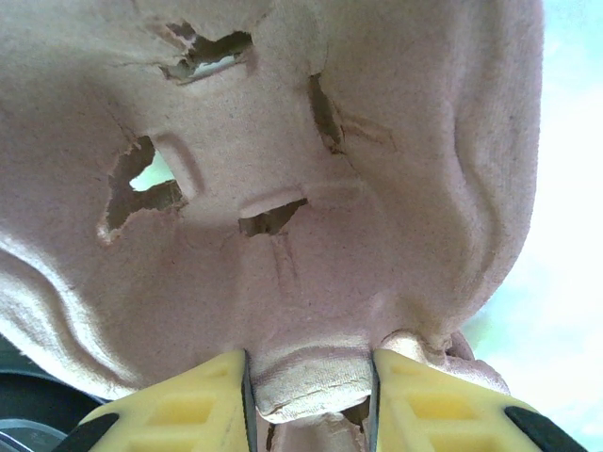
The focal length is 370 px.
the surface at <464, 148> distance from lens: 7.3 centimetres
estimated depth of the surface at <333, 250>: 9.9 centimetres
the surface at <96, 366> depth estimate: 8.3 centimetres
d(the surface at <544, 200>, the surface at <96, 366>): 17.1 centimetres
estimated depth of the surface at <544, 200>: 15.4 centimetres
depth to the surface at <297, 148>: 10.6 centimetres
